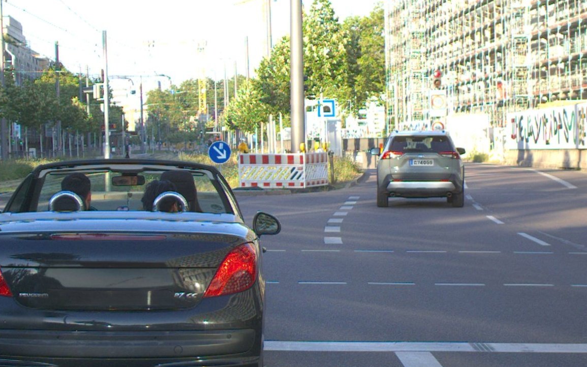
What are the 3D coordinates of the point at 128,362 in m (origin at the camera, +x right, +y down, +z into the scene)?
(-0.86, 0.92, 9.01)

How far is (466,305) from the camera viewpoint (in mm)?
15664

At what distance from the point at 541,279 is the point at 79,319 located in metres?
10.4

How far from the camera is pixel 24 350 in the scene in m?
8.99

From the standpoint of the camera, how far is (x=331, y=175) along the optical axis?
162 feet

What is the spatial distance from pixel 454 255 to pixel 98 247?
13264 millimetres

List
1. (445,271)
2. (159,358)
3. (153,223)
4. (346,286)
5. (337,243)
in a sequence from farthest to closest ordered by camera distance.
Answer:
(337,243) → (445,271) → (346,286) → (153,223) → (159,358)

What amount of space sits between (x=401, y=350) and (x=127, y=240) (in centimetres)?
387

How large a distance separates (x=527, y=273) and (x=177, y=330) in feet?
35.8

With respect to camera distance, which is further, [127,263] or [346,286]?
[346,286]

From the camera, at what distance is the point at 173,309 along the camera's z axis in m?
9.01

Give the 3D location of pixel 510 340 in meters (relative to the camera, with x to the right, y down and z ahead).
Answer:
(1.63, 1.17, 13.15)

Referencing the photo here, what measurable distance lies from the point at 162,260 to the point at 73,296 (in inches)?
19.7

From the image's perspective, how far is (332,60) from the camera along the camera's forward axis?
173 ft

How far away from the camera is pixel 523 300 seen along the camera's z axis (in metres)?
16.2

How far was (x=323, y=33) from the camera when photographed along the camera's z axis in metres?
53.0

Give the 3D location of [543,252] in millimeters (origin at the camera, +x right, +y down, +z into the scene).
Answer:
(3304, 903, 23199)

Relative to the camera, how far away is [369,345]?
1272 centimetres

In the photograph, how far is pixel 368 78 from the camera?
53.3m

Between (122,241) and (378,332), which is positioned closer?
(122,241)

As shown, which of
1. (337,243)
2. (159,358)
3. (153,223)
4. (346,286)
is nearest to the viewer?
(159,358)

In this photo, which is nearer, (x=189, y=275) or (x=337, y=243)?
(x=189, y=275)

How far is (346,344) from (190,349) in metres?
3.73
